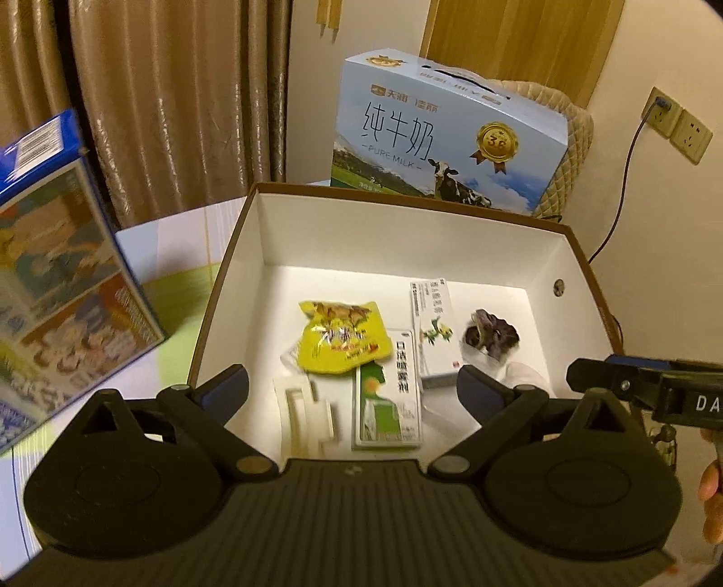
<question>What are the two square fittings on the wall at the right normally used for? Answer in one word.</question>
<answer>Electricity</answer>
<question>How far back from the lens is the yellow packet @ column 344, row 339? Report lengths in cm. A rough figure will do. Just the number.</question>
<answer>30</answer>
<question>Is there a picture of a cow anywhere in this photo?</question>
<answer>Yes, a cow is printed on the milk carton.</answer>
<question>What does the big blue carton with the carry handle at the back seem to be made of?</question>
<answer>Printed cardboard</answer>
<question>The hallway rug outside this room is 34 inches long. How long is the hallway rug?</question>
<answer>34 inches</answer>
